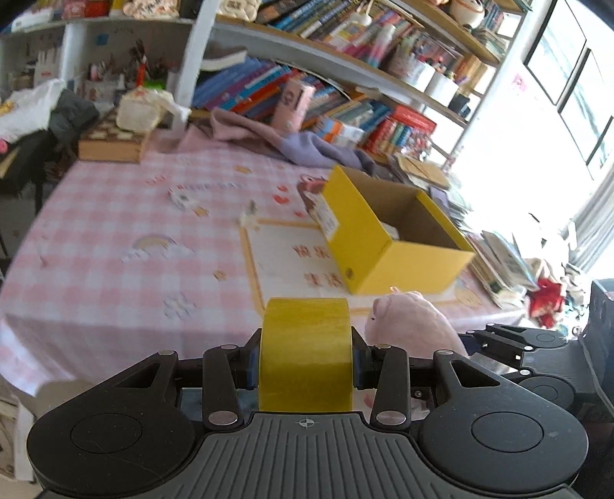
Compute the depth of the wooden board box @ (x=113, y=142) in camera coordinates. Use inches. -> 17.0 in or so.
Do you have the purple cloth in sight? Return a boolean. -> True
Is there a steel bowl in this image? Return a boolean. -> False
Work out how far the spot at pixel (x=133, y=69) is from the camera's viewpoint. Use inches. -> About 23.6 in from the camera.
